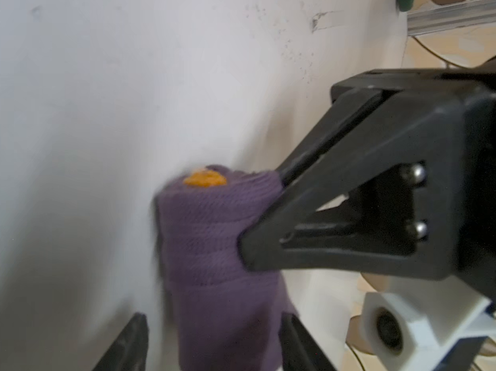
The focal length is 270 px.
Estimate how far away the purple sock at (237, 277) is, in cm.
11.3
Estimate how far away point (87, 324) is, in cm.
10.4
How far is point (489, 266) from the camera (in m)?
0.09
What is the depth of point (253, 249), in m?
0.10
